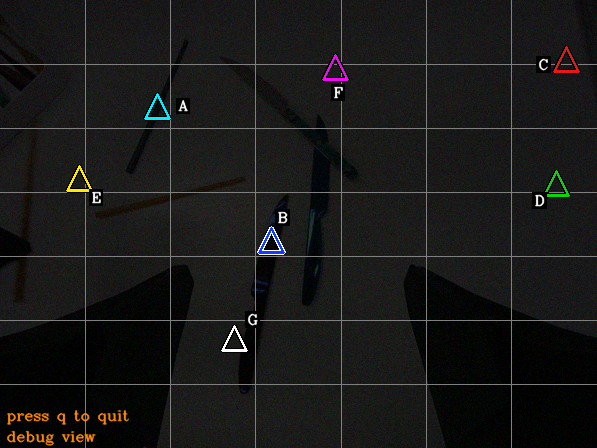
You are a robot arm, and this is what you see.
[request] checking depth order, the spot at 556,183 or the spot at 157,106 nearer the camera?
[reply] the spot at 556,183
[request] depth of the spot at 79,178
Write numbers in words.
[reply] forty-six centimetres
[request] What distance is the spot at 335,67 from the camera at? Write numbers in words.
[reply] forty-three centimetres
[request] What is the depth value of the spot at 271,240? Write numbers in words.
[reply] forty centimetres
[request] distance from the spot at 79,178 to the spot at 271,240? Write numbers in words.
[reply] twenty-six centimetres
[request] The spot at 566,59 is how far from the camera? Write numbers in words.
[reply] forty centimetres
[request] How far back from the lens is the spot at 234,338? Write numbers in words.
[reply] thirty-nine centimetres
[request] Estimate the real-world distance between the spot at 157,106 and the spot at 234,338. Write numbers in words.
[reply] twenty-nine centimetres
